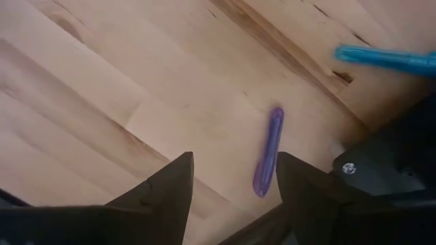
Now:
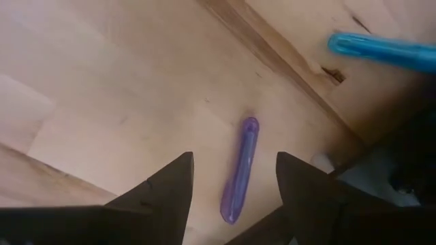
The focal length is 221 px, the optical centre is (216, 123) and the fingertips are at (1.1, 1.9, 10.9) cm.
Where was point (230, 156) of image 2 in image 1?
[262, 138]
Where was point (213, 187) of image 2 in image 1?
[248, 163]
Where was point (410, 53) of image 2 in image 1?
[402, 60]
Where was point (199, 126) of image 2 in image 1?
[239, 113]
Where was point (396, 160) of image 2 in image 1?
[392, 149]
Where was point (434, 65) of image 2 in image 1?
[424, 69]
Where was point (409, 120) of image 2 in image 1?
[406, 112]
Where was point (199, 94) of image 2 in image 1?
[239, 89]
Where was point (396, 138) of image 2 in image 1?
[393, 126]
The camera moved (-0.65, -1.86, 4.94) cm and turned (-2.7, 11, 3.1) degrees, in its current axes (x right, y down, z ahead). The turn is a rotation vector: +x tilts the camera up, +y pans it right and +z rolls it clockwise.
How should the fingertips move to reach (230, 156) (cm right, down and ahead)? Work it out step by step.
Match in image 1: (262, 138)
Lens distortion: small
With the camera's turn undone = (262, 138) rotated by (2.7, -11, -3.1) degrees = (219, 126)
Disparity in y = 126 − 156 = -30 px
Pixels from centre = 126 − 123 = 3 px
Depth = (focal length × move down − pixels from centre × move ahead) / disparity = (221 × (-1.86) − 3 × 4.94) / (-30) = (-411.06 − 14.82) / (-30) = -425.88 / (-30) = 14.2 cm
Right of the camera = (x − centre x) × depth / focal length = (230 − 216) × 14.2 / 221 = 0.9 cm
Down from the camera = (y − centre y) × depth / focal length = (156 − 123) × 14.2 / 221 = 2.1 cm
From the fingertips = (right, down, depth) − fingertips = (0.9, 2.1, 14.2) − (1.1, 1.9, 10.9) = (-0.2, 0.2, 3.3) cm
Would the fingertips close on that exact spot? no
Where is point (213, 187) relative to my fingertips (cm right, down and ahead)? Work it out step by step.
Match in image 1: (248, 163)
Lens distortion: small
With the camera's turn undone = (248, 163) rotated by (2.7, -11, -3.1) degrees = (207, 151)
Disparity in y = 151 − 187 = -36 px
Pixels from centre = 151 − 123 = 28 px
Depth = (focal length × move down − pixels from centre × move ahead) / disparity = (221 × (-1.86) − 28 × 4.94) / (-36) = (-411.06 − 138.32) / (-36) = -549.38 / (-36) = 15.3 cm
Right of the camera = (x − centre x) × depth / focal length = (213 − 216) × 15.3 / 221 = -0.2 cm
Down from the camera = (y − centre y) × depth / focal length = (187 − 123) × 15.3 / 221 = 4.4 cm
From the fingertips = (right, down, depth) − fingertips = (-0.2, 4.4, 15.3) − (1.1, 1.9, 10.9) = (-1.3, 2.5, 4.4) cm
Would the fingertips close on that exact spot? no
